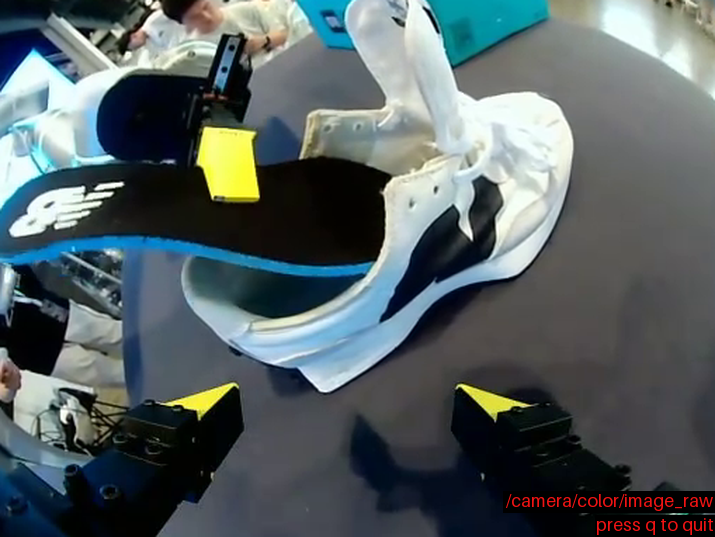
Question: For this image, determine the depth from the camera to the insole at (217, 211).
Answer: 4.3 in

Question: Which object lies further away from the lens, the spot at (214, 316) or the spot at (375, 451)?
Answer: The spot at (375, 451)

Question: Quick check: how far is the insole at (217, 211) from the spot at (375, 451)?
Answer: 6.8 in

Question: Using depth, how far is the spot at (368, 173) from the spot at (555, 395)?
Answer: 6.9 in

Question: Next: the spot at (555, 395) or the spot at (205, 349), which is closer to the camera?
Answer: The spot at (555, 395)

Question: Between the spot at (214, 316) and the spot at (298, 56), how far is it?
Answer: 26.7 in

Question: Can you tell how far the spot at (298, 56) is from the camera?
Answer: 21.9 in

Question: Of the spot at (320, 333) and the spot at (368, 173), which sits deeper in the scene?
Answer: The spot at (368, 173)

